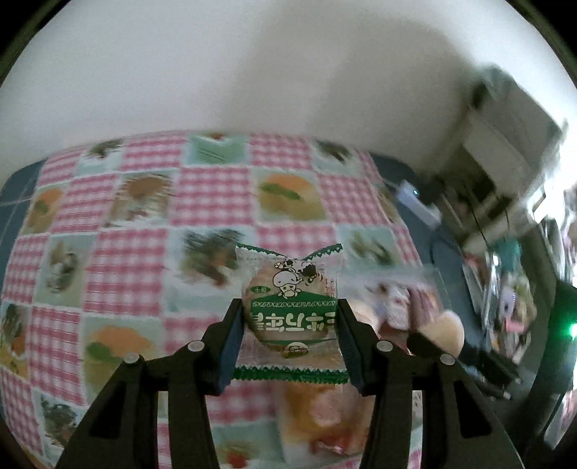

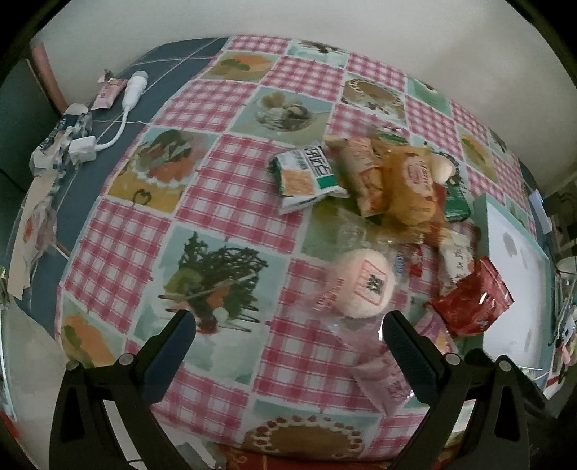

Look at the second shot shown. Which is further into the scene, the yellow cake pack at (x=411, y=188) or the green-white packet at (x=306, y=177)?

the green-white packet

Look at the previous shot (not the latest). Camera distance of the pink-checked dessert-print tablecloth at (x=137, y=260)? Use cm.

approx. 24.1 cm

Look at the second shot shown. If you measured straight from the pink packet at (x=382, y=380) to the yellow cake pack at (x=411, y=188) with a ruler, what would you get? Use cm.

approx. 15.5 cm

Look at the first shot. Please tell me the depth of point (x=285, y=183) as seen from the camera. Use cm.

approx. 37.0 cm

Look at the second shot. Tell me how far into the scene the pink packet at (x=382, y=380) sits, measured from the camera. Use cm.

approx. 13.9 cm

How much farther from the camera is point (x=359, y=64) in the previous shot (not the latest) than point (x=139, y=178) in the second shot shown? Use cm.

10.9 cm

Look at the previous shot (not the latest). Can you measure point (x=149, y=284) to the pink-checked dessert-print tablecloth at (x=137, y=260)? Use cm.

approx. 3.9 cm

